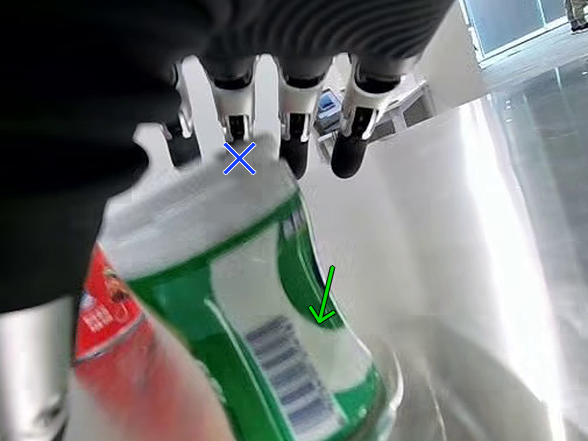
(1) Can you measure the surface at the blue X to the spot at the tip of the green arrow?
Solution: Around 2.1 inches.
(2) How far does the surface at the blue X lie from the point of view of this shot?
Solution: Around 3.6 inches.
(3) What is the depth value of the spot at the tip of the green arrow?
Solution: 4.4 inches, roughly.
